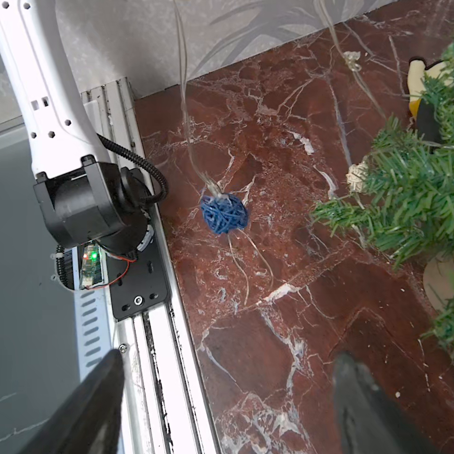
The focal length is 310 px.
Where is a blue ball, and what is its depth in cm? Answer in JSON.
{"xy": [225, 213], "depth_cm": 42.3}
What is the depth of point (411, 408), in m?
0.298
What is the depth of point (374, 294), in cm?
35.4
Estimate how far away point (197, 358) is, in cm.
34.9
